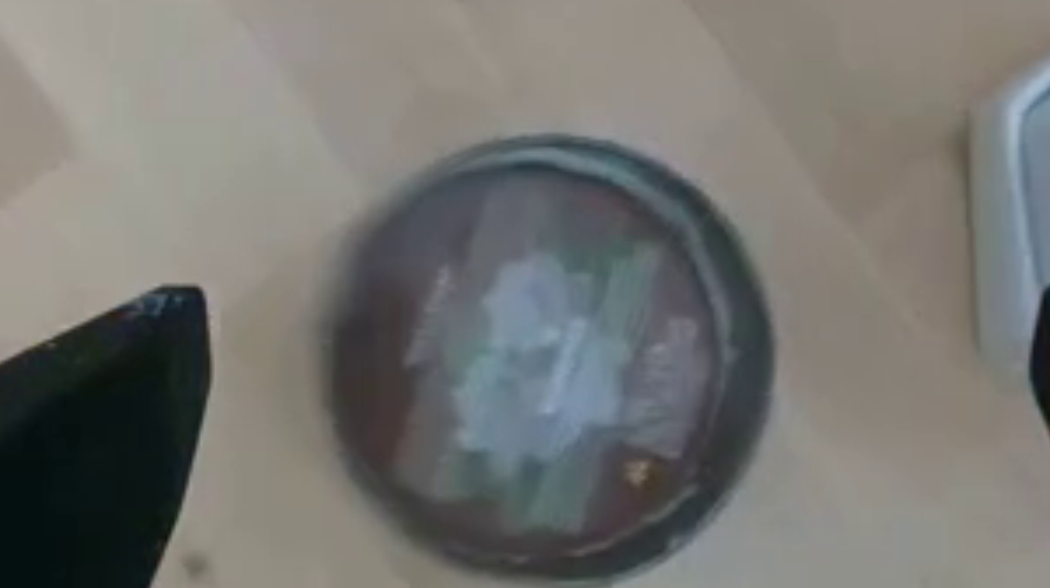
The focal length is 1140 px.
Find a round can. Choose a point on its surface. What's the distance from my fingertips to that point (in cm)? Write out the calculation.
Where the fingertips would meet: at (616, 332), depth: about 10.9 cm
Round can: at (554, 400), depth: about 19.8 cm
Ahead = object depth - fingertip depth = 19.8 - 10.9 = 8.9 cm
Right of the fingertips: about -0.2 cm
Down from the fingertips: about 2.7 cm
Distance = sqrt(ahead^2 + right^2 + down^2) = sqrt(8.9^2 + (-0.2)^2 + 2.7^2) = 9.3 cm
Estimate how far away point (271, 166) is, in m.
0.269
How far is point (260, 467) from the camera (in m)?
0.261
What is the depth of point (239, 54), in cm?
27.1
